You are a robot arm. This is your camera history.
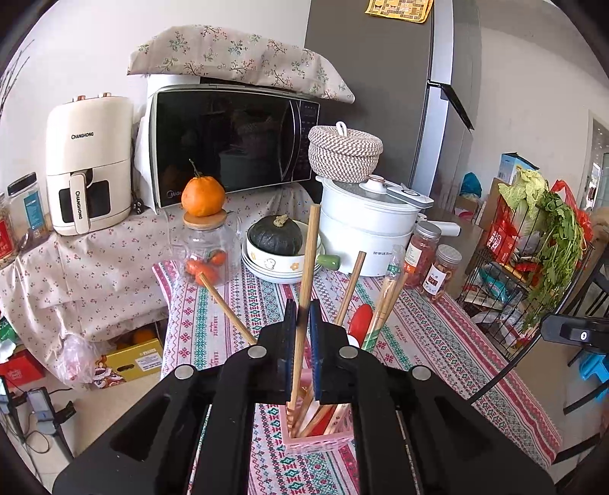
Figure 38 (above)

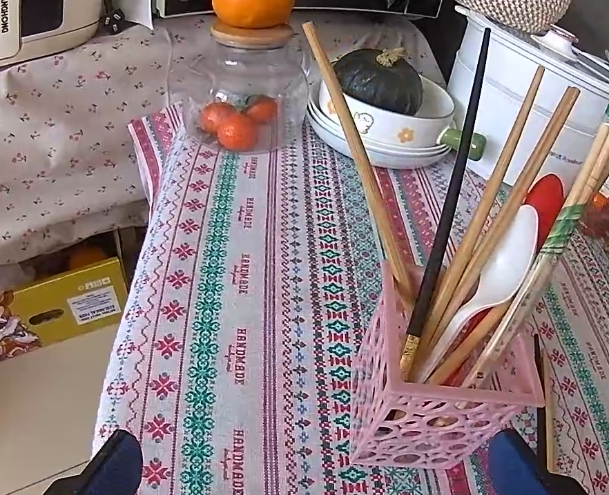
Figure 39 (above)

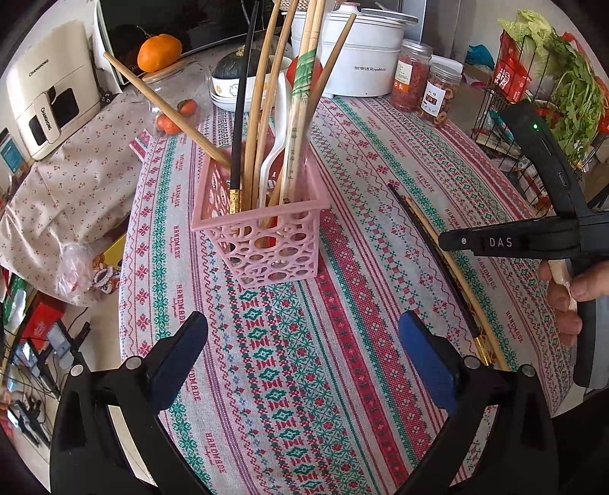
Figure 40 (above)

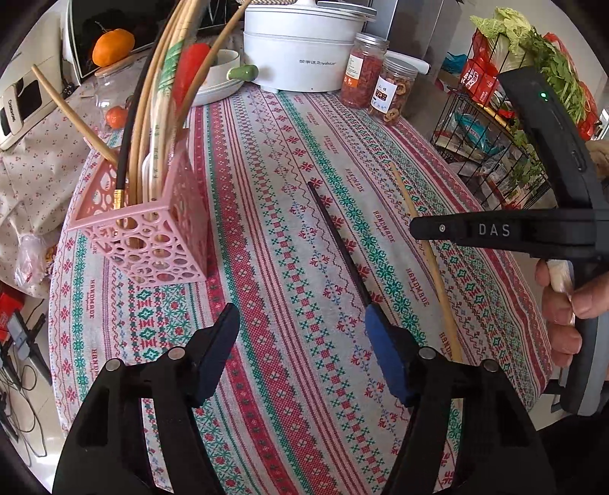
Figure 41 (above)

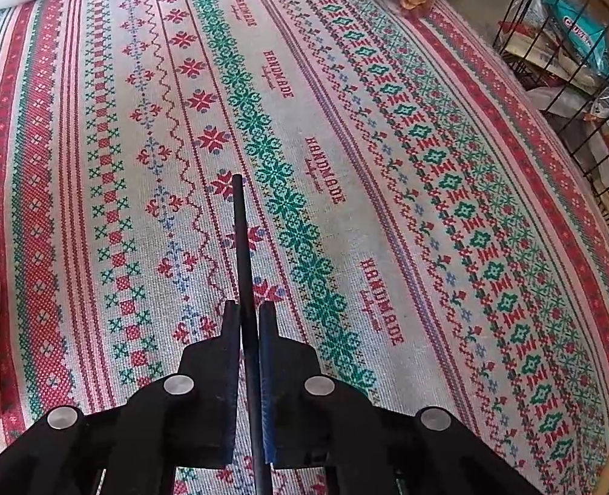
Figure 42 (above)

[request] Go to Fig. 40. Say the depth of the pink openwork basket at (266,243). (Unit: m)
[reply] roughly 0.154 meters
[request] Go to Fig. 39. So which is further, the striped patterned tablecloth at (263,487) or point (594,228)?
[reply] point (594,228)
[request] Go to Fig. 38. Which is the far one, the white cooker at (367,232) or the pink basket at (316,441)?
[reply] the white cooker
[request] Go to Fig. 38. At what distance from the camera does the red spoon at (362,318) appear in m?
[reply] roughly 0.204 meters
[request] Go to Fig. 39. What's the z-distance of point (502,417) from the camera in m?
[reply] roughly 0.181 meters
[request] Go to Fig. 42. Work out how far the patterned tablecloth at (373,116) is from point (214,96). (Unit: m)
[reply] roughly 0.091 meters
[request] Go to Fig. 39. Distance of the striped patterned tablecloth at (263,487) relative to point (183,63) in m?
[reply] roughly 0.500 meters
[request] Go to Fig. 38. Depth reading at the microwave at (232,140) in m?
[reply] roughly 0.471 meters
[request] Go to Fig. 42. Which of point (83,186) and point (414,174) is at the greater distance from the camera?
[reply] point (414,174)
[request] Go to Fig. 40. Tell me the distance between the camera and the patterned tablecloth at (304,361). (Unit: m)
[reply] roughly 0.172 meters
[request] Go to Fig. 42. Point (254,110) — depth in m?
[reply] roughly 0.192 meters
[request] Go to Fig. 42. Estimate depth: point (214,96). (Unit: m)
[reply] roughly 0.190 meters
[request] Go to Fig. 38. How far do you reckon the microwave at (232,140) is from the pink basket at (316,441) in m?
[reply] roughly 0.545 meters
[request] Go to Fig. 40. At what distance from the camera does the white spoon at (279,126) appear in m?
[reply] roughly 0.136 meters
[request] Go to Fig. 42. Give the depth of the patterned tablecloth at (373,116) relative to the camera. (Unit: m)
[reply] roughly 0.203 meters
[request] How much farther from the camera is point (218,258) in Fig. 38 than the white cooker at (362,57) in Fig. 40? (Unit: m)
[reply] 0.176 meters
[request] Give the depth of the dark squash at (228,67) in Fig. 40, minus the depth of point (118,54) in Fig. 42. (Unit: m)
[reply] 0.094 meters
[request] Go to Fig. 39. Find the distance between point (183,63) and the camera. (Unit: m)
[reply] roughly 0.508 meters
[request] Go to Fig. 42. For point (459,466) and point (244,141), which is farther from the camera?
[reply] point (244,141)
